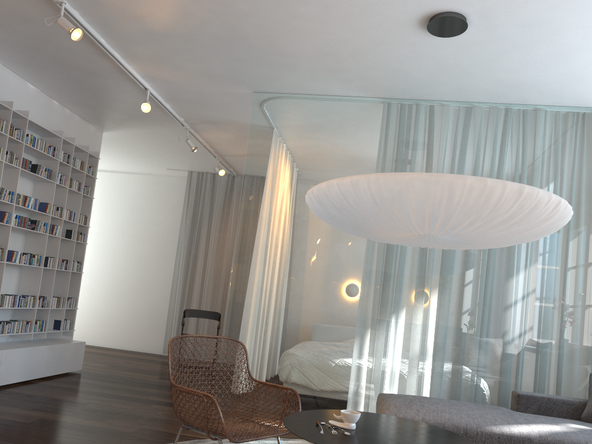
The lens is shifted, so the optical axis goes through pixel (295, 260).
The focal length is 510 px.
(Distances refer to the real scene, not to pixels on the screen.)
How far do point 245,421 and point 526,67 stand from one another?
121 inches

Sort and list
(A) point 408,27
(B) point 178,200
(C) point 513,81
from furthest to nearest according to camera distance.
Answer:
(B) point 178,200
(C) point 513,81
(A) point 408,27

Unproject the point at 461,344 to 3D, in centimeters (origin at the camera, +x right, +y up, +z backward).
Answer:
(129, -66, -400)

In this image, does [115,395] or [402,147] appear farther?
[115,395]

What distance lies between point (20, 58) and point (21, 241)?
1691 mm

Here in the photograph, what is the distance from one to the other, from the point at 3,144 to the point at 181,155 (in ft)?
8.80

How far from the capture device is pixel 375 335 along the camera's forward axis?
4098 millimetres

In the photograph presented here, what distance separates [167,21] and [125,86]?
1.40 m

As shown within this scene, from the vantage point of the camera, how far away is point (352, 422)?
2.27 meters

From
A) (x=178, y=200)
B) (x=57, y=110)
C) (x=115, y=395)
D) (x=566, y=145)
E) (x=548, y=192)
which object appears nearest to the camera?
(x=548, y=192)

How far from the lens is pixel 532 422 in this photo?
10.1 feet

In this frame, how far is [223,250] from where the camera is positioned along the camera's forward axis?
7424mm

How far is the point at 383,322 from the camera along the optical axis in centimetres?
410

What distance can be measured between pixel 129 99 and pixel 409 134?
107 inches

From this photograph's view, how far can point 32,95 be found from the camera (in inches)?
194

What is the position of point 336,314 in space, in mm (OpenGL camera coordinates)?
(332, -438, -4163)

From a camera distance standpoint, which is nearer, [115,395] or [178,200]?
[115,395]

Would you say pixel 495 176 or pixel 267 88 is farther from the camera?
pixel 267 88

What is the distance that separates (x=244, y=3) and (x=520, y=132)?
238 cm

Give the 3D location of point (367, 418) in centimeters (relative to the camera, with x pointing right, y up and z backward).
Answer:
(36, -79, -254)

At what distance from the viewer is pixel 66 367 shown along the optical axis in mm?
5295

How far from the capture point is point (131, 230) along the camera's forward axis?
317 inches

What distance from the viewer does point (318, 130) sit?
434cm
